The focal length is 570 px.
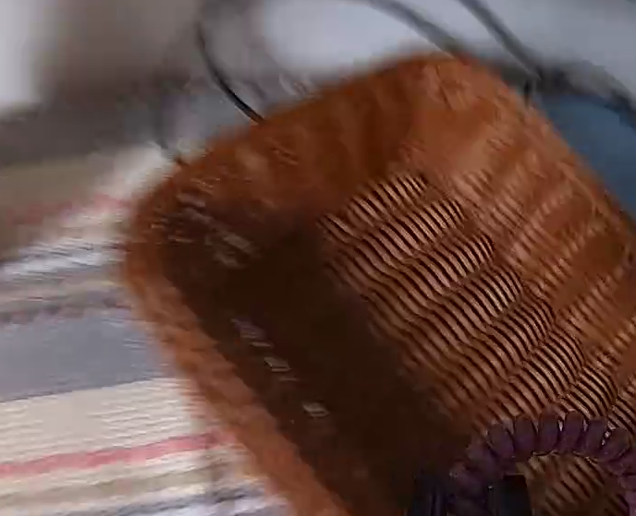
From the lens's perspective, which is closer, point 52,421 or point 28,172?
point 52,421

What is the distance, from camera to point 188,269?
22.2 cm

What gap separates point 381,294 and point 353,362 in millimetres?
35

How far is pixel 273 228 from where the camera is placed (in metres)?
0.25

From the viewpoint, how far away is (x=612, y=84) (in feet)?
1.21

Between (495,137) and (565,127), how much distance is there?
0.12 m

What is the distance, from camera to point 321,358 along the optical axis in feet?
0.78

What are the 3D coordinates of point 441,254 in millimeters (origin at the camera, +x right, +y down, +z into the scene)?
(59, -2, 269)

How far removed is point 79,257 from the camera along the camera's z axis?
0.27m

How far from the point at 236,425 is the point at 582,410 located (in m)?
0.17

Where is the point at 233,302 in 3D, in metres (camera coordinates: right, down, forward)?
(-0.037, 0.018, 0.243)

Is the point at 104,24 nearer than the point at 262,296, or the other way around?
the point at 262,296

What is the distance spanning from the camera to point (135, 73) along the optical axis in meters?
0.31

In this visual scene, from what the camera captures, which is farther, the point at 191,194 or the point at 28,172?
the point at 28,172

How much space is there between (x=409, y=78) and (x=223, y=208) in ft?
0.34

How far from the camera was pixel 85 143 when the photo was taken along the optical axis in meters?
0.29

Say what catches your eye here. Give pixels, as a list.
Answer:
- purple spiral coil bracelet (584, 497)

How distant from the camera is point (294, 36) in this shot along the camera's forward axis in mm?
314
